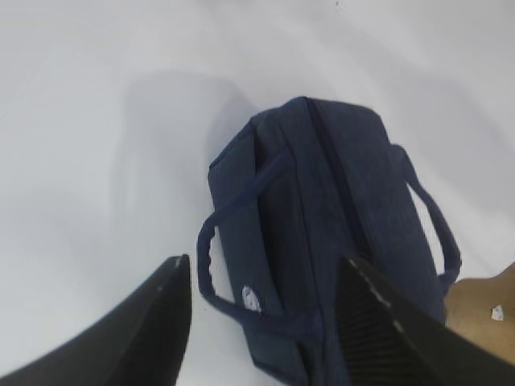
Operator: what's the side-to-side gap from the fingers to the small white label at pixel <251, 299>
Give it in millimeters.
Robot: 10 mm left
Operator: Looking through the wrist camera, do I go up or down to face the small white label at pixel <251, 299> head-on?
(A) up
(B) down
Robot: B
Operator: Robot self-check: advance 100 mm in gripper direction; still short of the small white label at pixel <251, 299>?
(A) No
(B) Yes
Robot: B
